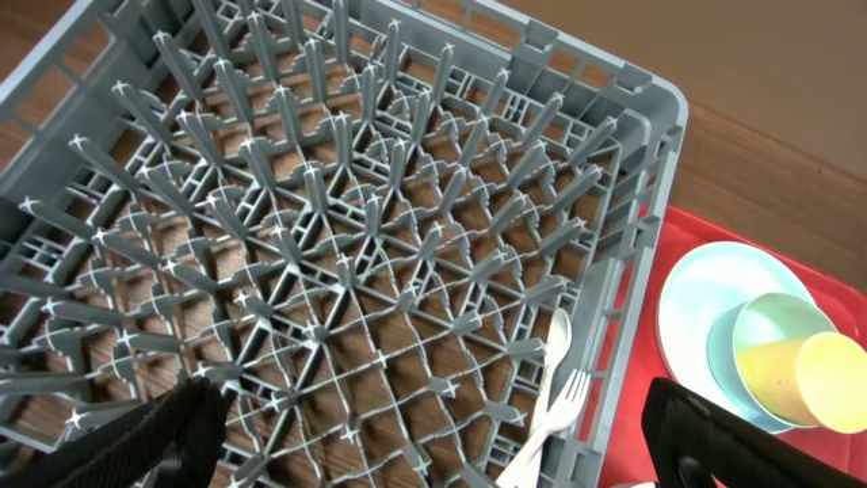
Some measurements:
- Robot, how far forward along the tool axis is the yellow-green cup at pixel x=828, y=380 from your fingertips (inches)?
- 7.6 inches from the fingertips.
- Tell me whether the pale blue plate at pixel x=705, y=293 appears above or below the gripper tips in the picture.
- In the picture, the pale blue plate at pixel x=705, y=293 is above the gripper tips.
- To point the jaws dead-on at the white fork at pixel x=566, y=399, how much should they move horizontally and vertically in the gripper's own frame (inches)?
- The in-plane displacement from the gripper axis to the white fork at pixel x=566, y=399 amounts to 4.0 inches right and 7.1 inches down.
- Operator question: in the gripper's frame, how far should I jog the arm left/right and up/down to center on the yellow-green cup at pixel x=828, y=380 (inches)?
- The alignment correction needed for the yellow-green cup at pixel x=828, y=380 in the tool frame is 12.3 inches right and 7.0 inches down.
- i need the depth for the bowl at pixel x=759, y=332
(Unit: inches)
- The depth is 15.8 inches.
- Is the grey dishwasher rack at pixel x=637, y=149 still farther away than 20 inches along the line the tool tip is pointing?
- no
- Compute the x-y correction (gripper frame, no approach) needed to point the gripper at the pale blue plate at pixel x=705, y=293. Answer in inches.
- The sideways and vertical offset from the gripper's axis to the pale blue plate at pixel x=705, y=293 is 10.9 inches right and 6.7 inches down.
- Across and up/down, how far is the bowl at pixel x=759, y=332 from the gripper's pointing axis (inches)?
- In gripper coordinates, pointing the fingers straight at the bowl at pixel x=759, y=332 calls for a shift of 11.8 inches right and 7.0 inches down.
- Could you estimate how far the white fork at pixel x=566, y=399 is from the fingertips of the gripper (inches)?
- I estimate 10.7 inches.
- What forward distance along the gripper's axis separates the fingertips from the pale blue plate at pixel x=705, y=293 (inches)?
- Something like 12.2 inches.
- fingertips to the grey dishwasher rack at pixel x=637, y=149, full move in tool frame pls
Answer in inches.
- It's 8.1 inches right, 1.5 inches down and 14.7 inches forward in the gripper's frame.
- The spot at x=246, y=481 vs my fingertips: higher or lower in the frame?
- The spot at x=246, y=481 is lower in the frame.
